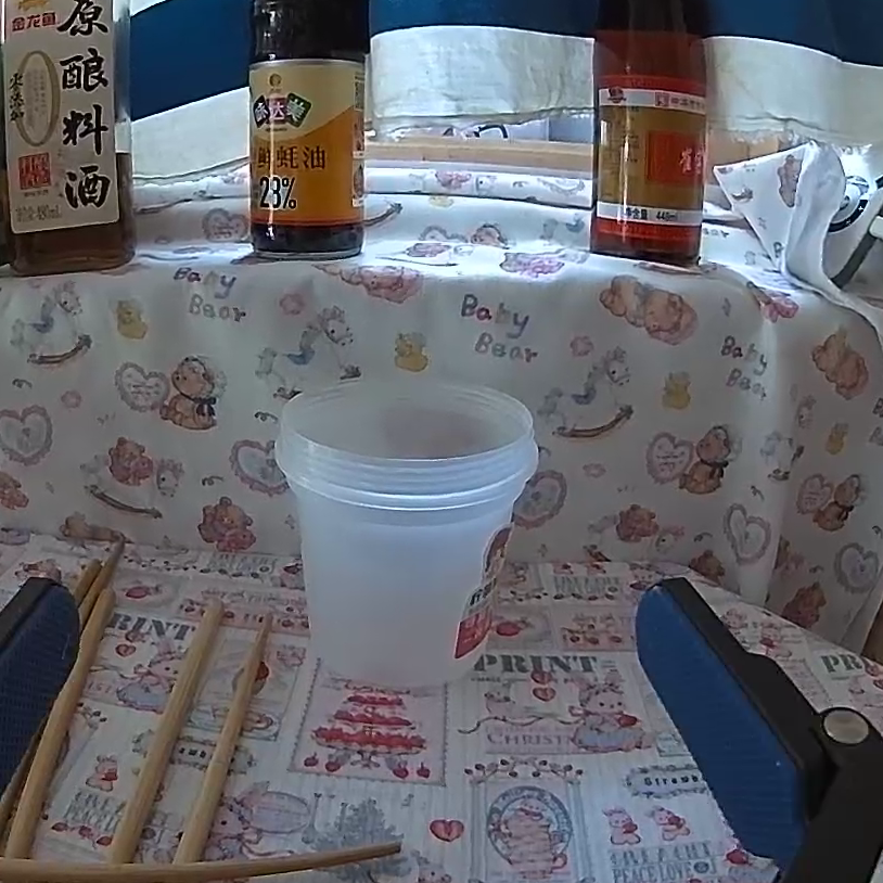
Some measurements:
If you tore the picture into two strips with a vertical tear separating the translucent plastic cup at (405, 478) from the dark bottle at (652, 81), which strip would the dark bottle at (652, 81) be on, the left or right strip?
right
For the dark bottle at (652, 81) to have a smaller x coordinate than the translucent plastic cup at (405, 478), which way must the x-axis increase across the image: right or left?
left
